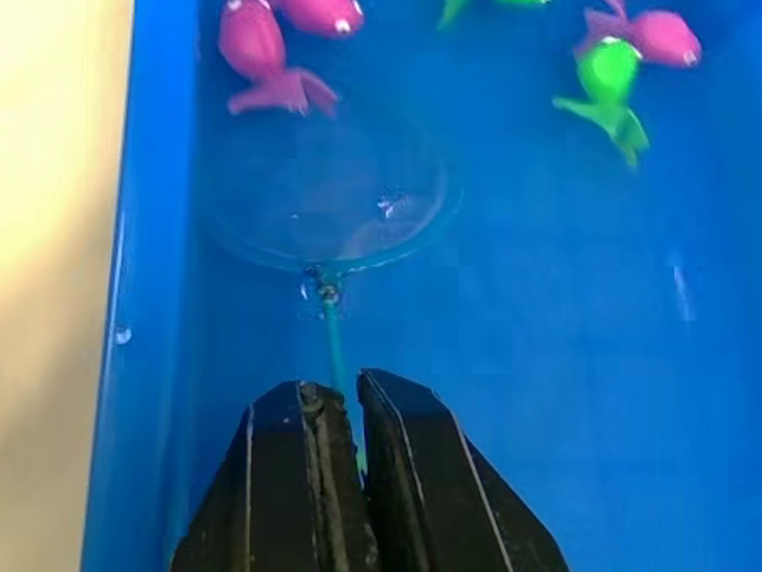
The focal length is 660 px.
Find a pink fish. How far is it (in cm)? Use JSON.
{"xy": [658, 34], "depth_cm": 19.9}
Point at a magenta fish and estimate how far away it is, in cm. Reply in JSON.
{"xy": [309, 0], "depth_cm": 18.0}
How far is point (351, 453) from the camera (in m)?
0.07
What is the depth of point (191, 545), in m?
0.06
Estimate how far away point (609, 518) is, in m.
0.17
